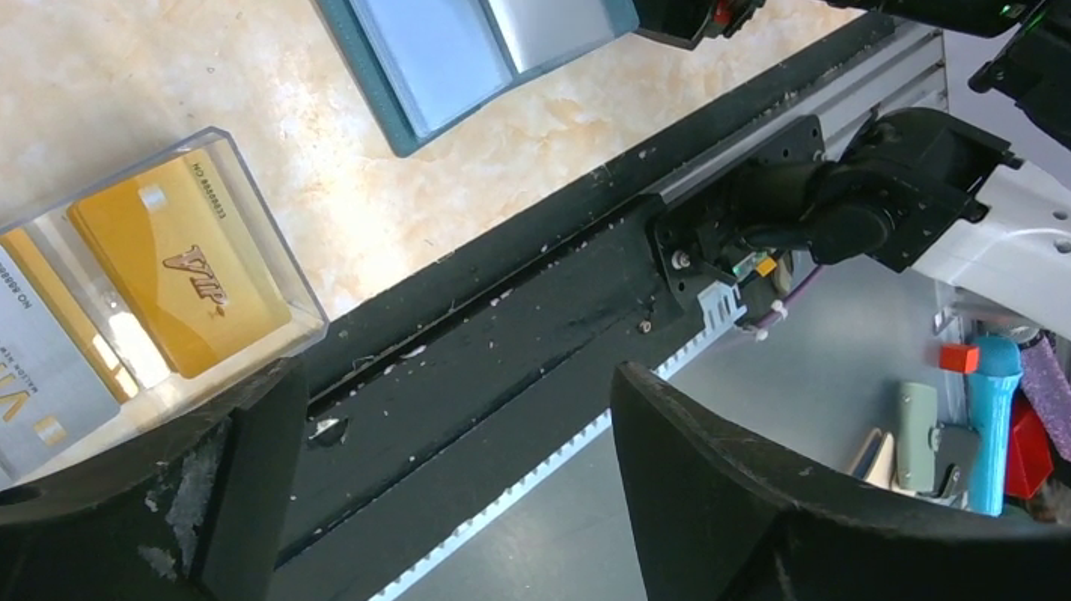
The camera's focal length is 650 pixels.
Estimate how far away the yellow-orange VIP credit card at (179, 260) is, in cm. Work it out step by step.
Real size ~ 8.4 cm
Endpoints: (133, 178), (233, 354)
Apparent size = sqrt((233 - 133)**2 + (354 - 178)**2) = 202 px
Distance = focal length * real size / apparent size = 650 * 8.4 / 202 = 27.0 cm
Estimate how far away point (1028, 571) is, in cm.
4.4
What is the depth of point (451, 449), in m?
0.386
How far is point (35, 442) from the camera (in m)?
0.262
